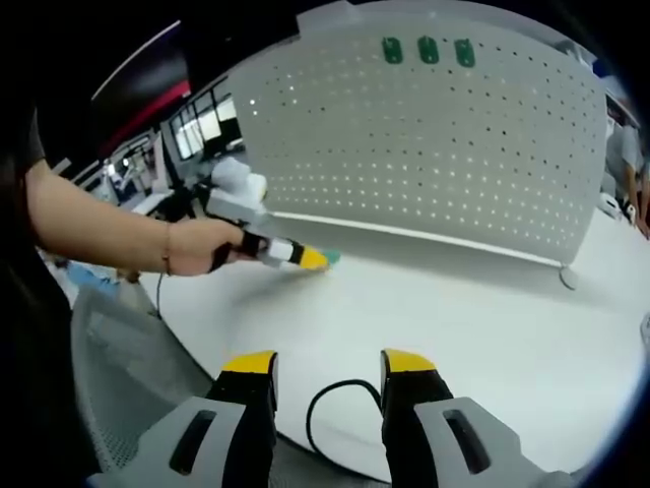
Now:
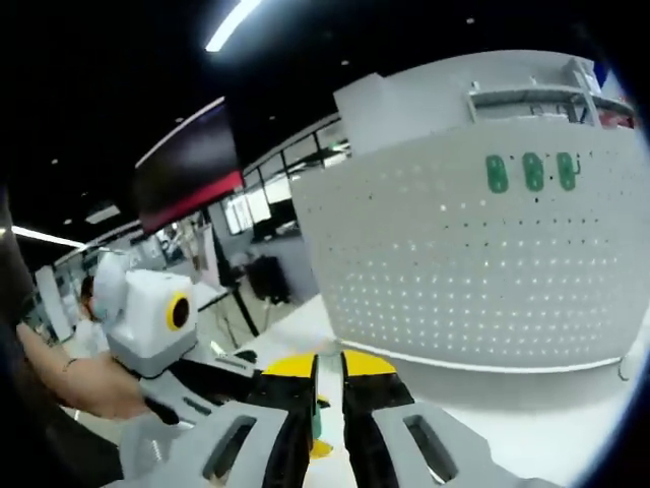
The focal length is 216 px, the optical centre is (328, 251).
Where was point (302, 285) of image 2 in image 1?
hidden
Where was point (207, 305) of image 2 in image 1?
[153, 210]
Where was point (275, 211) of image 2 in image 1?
[225, 129]
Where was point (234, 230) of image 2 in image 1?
[185, 155]
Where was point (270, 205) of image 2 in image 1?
[221, 123]
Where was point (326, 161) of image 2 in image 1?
hidden
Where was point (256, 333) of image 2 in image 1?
hidden
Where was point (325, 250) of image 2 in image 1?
[253, 126]
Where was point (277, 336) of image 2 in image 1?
hidden
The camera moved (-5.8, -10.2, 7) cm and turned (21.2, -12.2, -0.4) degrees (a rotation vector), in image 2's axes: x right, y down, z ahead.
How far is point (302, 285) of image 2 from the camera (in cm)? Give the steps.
In image 1: hidden, so can't triangulate
Depth by eye ≈ 264.8 cm
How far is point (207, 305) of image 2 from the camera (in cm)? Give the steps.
In image 1: (153, 210)
Lens distortion: too large to triangulate
Depth by eye ≈ 64.9 cm
